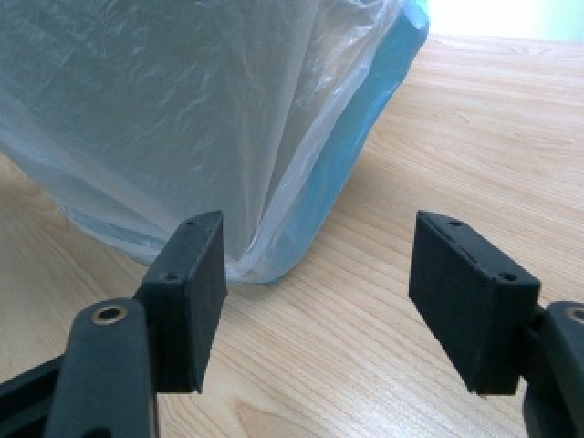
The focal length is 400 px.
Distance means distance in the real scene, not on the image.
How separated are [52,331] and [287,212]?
0.509ft

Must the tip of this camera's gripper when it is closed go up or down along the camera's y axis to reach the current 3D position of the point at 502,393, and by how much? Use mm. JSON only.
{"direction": "down", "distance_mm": 27}

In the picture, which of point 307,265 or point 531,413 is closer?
point 531,413

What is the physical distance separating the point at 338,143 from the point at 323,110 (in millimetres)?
24

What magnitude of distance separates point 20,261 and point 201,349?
0.873 ft

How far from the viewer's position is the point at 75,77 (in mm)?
137

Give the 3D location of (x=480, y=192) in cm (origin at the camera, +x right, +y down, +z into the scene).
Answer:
(12.2, -1.7, 25.9)

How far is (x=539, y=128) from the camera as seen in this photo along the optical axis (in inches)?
12.12

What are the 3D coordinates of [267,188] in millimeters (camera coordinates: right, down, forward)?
(-11, -14, 179)

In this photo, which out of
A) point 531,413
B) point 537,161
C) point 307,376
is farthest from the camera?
point 537,161

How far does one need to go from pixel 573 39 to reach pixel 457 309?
1.839 m

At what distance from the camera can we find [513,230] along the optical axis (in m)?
0.229

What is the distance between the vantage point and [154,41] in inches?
5.18

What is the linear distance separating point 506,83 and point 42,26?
38.5cm

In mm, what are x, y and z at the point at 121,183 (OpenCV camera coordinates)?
(-69, -15, 160)

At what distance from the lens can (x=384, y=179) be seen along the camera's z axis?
0.940 ft

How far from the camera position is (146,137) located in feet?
0.491

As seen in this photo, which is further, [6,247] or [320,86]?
[6,247]

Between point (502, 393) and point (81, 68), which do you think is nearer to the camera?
point (502, 393)

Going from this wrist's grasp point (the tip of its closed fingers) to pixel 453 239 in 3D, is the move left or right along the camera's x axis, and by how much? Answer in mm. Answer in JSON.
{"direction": "right", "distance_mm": 29}

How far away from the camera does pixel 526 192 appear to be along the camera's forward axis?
25.2cm

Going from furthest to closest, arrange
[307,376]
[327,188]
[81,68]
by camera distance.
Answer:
[327,188] > [307,376] > [81,68]

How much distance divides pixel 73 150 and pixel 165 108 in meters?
0.041

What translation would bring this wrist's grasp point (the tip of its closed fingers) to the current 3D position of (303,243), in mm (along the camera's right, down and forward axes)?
(0, 7, 99)

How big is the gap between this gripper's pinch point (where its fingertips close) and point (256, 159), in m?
0.065

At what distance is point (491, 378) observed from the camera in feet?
0.249

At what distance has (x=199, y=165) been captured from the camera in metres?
0.159
